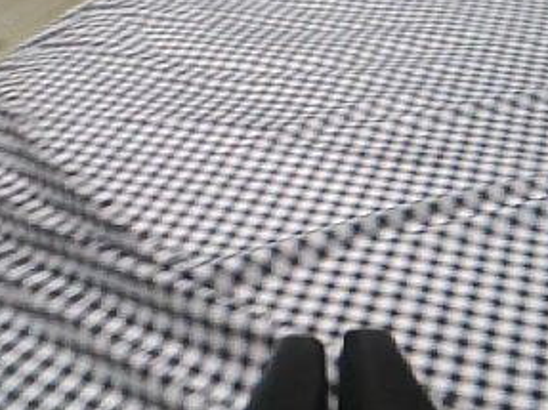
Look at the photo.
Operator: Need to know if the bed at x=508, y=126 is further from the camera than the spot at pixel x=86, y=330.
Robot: yes
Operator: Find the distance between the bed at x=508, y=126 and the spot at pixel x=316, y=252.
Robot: It comes to 329 mm.
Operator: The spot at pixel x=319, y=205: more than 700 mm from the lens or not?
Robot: yes
